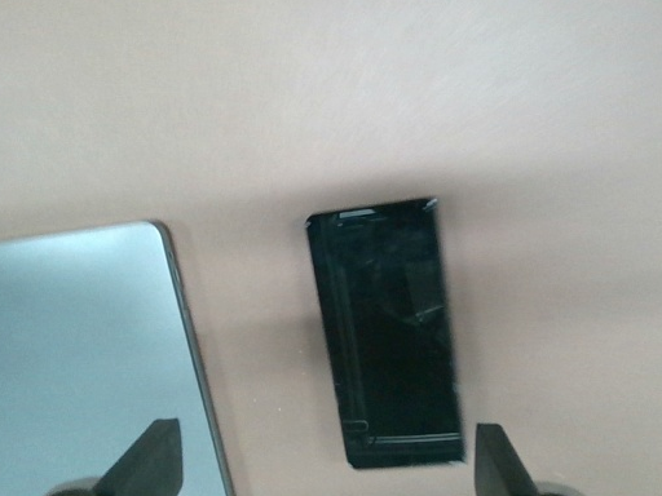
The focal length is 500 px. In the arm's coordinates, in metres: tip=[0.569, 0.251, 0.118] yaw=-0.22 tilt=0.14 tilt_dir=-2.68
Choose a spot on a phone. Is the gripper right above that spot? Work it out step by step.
Phone: at (388, 330)
Where the gripper would land: (367, 317)
Offset right in the image ≈ 0.012 m
Offset up in the image ≈ -0.007 m
Image right, in the arm's axes = (cos(yaw), sin(yaw)) = (cos(-0.22), sin(-0.22)) = (0.976, -0.218)
Image up, in the arm's axes = (-sin(yaw), cos(yaw)) = (0.218, 0.976)
Move = offset right × image right + offset up × image up = 0.012 × (0.976, -0.218) + (-0.007) × (0.218, 0.976) = (0.010, -0.009) m
Target = tip + move = (0.569, 0.251) + (0.010, -0.009) = (0.579, 0.242) m
Distance to move = √(0.010² + (-0.009)²) = 0.013 m
Lined up (within 0.02 m)? 0.013 < 0.02, so yes
